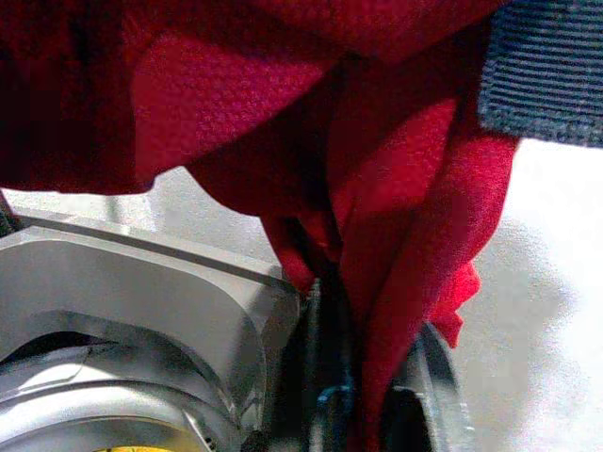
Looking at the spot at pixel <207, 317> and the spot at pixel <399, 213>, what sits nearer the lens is the spot at pixel <399, 213>.
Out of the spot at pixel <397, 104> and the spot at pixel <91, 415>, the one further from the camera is the spot at pixel <91, 415>.
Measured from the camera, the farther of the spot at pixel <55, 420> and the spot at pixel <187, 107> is the spot at pixel <55, 420>.
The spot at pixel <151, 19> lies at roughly 62mm from the camera.
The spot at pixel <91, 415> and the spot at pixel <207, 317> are 170mm apart.
